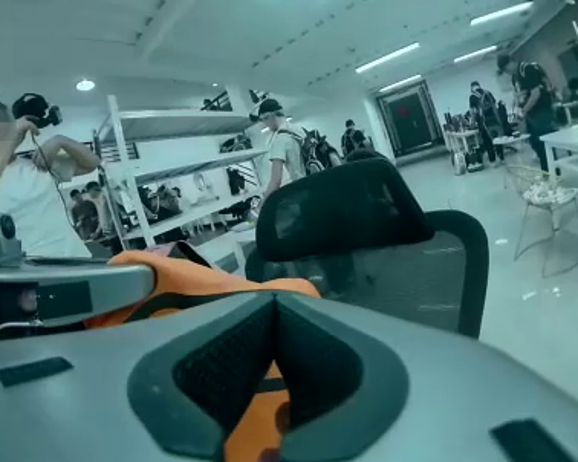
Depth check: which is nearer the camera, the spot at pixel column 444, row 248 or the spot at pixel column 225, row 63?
the spot at pixel column 444, row 248
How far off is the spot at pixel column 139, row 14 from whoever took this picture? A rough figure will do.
4 ft
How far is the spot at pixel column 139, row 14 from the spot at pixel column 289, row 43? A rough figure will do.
7 ft
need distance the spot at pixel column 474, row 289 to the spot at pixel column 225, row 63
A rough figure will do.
13 ft
